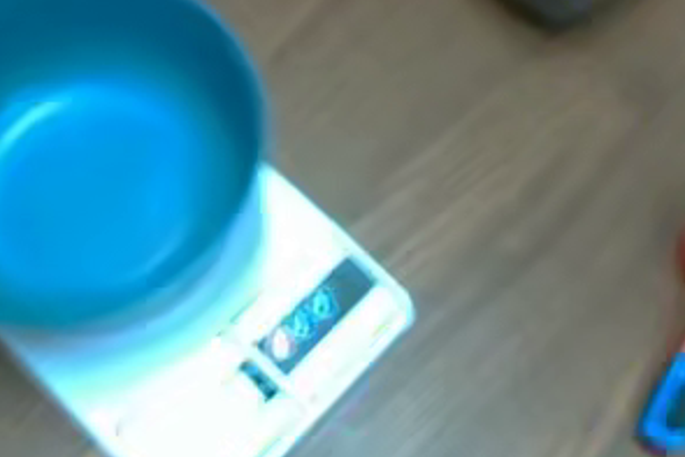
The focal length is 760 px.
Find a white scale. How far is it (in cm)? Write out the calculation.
Position in the image: (196, 388)
Edge pixels: (94, 440), (321, 213)
Size in pixels = √((321 - 94)² + (440 - 213)²) = 321 px
Physical size ≈ 15.3 cm
Distance from the camera = focal length × physical size / size in pixels = 760 × 15.3 / 321 = 36.2 cm
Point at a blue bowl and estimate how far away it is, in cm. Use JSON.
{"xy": [56, 131], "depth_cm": 37.1}
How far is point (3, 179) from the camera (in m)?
0.359
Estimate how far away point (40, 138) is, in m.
0.369
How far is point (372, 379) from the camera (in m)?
0.383
